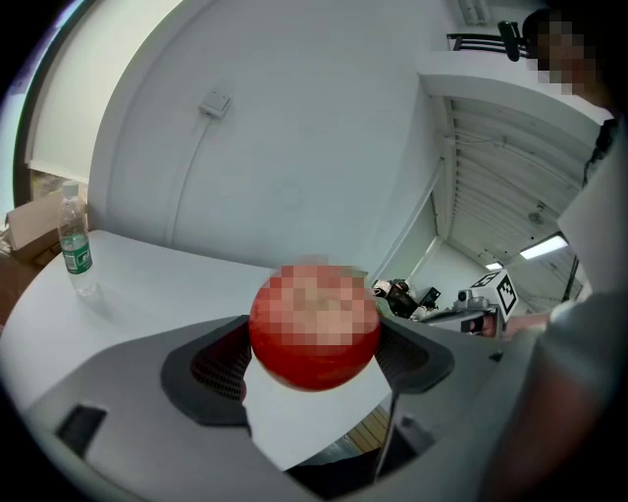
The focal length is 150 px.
Q1. Which is closer to the camera if you compare the round red apple seen at (314, 334) and point (440, 273)?
A1. the round red apple seen at (314, 334)

Q2. which is nearer, point (323, 260) or point (437, 215)
A2. point (323, 260)

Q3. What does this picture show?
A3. A gripper with dark pads holds a round red object, partly pixelated, above a white table in a white-walled room, with a plastic bottle on the left and a person at the right edge.

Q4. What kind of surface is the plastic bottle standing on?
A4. It is standing on a smooth white tabletop.

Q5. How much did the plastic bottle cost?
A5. The photo doesn't show what the bottle cost, so I can't tell.

